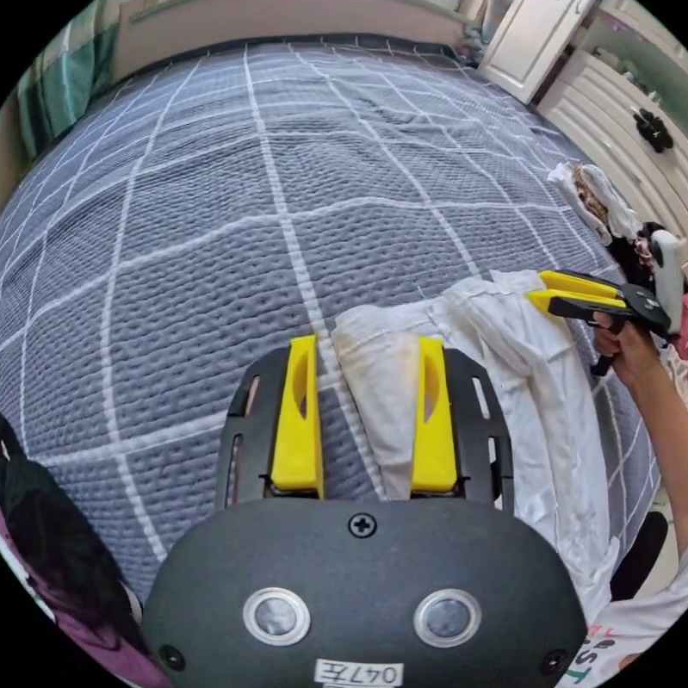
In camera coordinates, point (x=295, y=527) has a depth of 1.9 in.
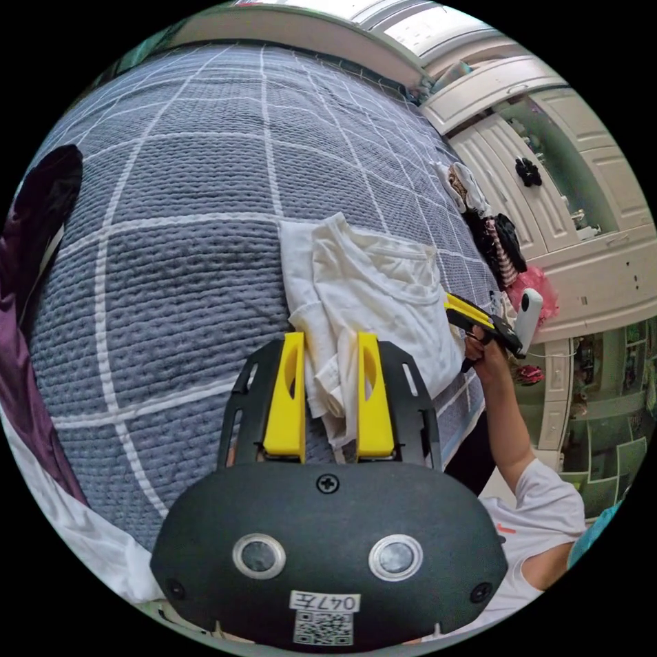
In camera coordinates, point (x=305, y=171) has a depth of 9.8 in.
